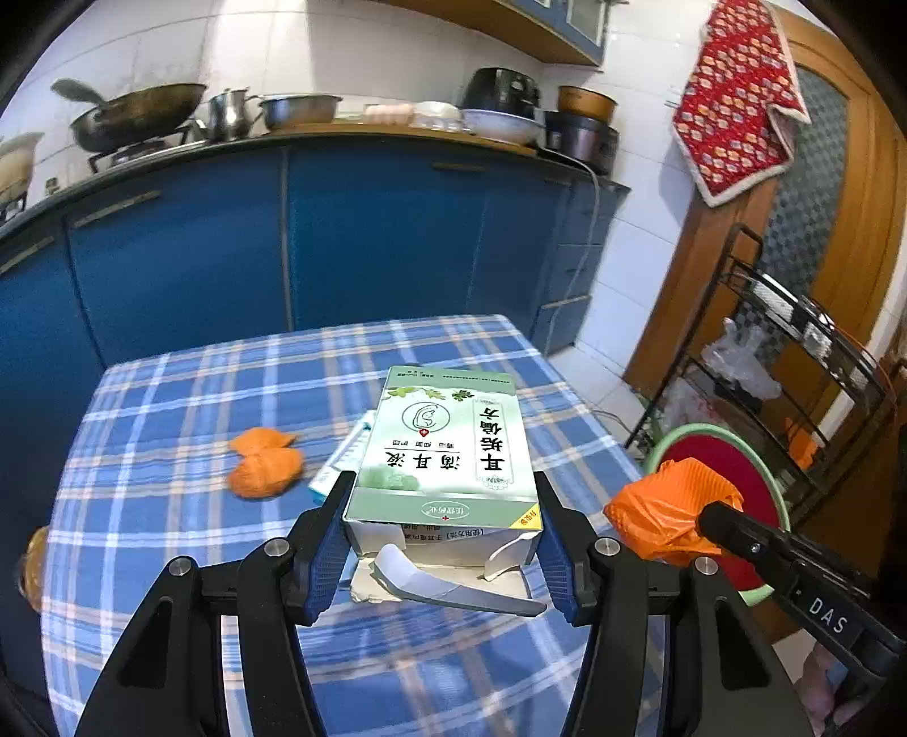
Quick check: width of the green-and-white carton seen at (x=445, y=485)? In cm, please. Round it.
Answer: 5 cm.
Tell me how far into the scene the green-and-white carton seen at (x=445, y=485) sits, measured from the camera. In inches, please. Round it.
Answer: 4 in.
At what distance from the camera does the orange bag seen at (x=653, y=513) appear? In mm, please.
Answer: 151 mm.
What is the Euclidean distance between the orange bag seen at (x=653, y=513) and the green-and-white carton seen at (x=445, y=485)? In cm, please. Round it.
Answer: 12 cm.
